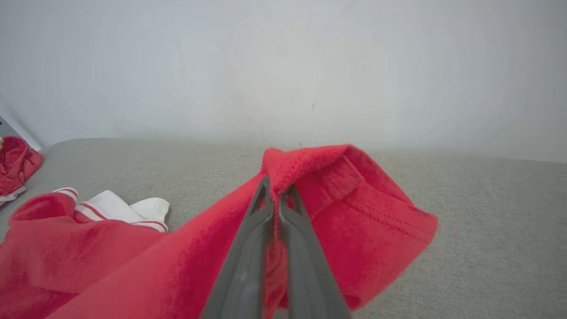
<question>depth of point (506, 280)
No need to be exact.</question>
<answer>16 cm.</answer>
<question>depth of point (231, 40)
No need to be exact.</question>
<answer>38 cm.</answer>
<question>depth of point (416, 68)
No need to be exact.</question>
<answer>34 cm.</answer>
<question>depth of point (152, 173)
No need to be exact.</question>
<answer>31 cm.</answer>
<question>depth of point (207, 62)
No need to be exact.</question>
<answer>42 cm.</answer>
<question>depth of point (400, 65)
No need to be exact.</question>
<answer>34 cm.</answer>
